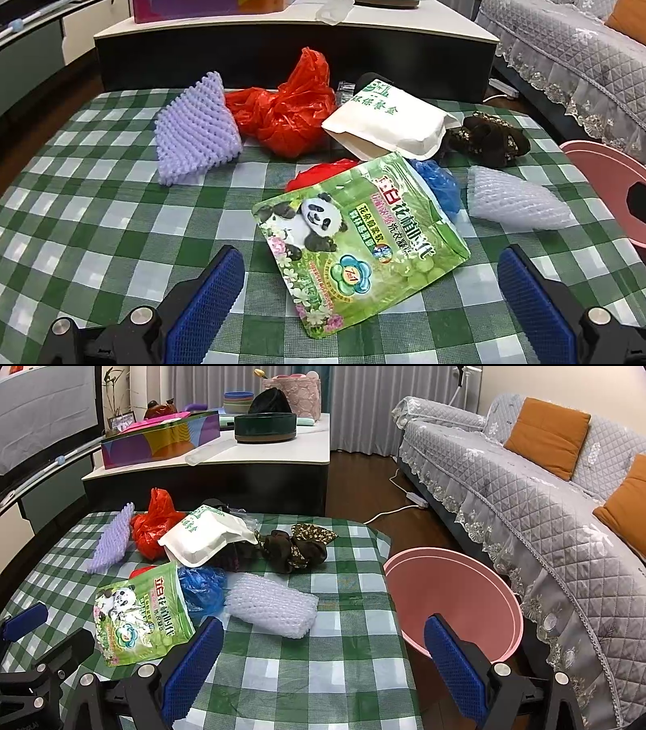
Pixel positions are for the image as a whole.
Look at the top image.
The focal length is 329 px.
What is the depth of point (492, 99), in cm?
128.7
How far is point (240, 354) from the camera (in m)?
0.153
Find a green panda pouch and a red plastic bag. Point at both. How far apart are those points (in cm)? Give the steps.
Green panda pouch: pixel (361, 241), depth ≈ 21.4 cm
Red plastic bag: pixel (287, 111), depth ≈ 29.5 cm
Offset across the image ≈ 12.0 cm
Depth offset = 29.5 − 21.4 = 8.1 cm
Straight-line distance = √(offset across the image² + depth offset²) = √(12.0² + 8.1²) = 14.5 cm
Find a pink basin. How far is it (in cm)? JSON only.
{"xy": [617, 182], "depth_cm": 47.2}
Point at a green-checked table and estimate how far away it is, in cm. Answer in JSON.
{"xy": [105, 235], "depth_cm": 19.8}
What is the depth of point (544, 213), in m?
0.245
